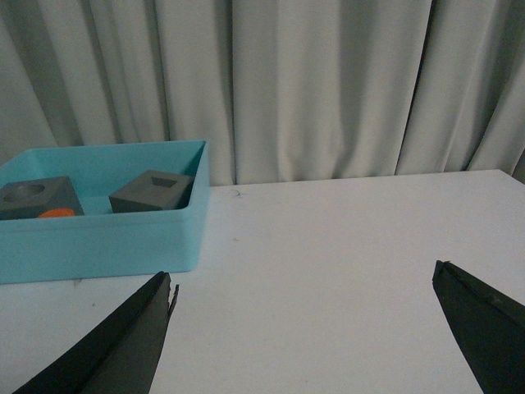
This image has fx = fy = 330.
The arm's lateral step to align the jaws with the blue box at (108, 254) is two hundred six millimetres to the left.
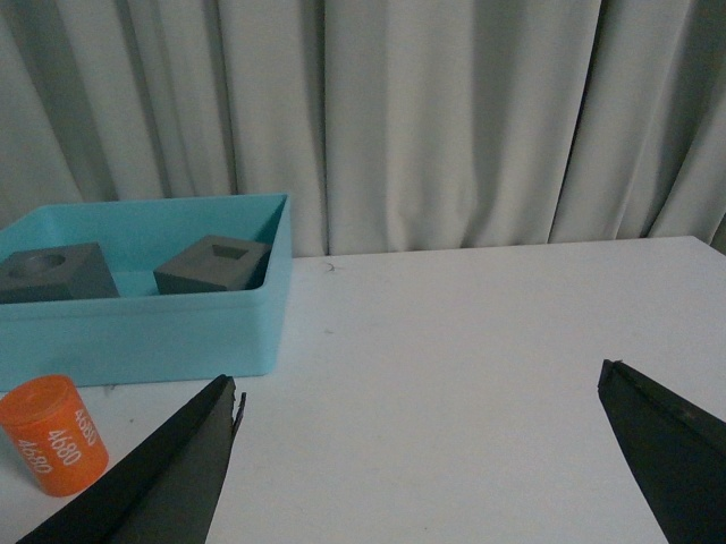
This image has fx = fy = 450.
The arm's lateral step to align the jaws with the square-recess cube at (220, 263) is one hundred fifty-seven millimetres to the left.
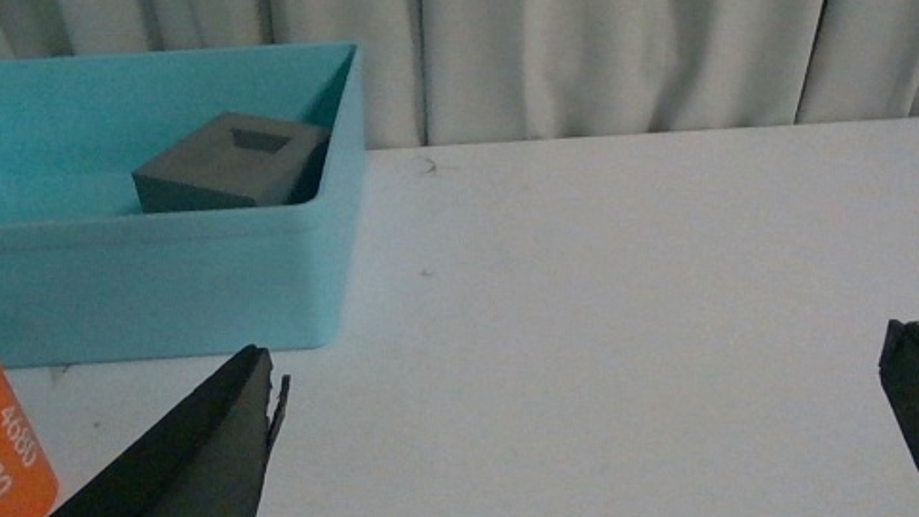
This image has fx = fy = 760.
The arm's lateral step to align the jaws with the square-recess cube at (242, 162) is one hundred fifty-nine millimetres to the left.
